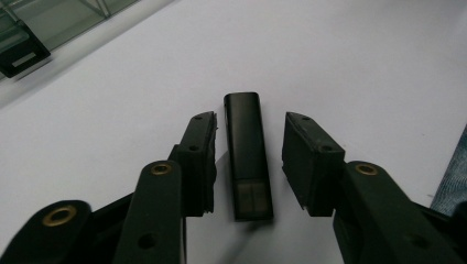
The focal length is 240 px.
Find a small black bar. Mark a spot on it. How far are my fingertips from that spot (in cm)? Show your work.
Where the fingertips would meet: at (254, 147), depth ~ 11.4 cm
Small black bar: at (248, 153), depth ~ 10.8 cm
Ahead = object depth - fingertip depth = 10.8 - 11.4 = -0.6 cm
Right of the fingertips ~ -0.3 cm
Down from the fingertips ~ 0.2 cm
Total distance = sqrt(ahead**2 + right**2 + down**2) = sqrt((-0.6)**2 + (-0.3)**2 + 0.2**2) = 0.7 cm
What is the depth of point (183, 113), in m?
0.129
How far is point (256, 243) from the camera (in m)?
0.097
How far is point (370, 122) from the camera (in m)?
0.124
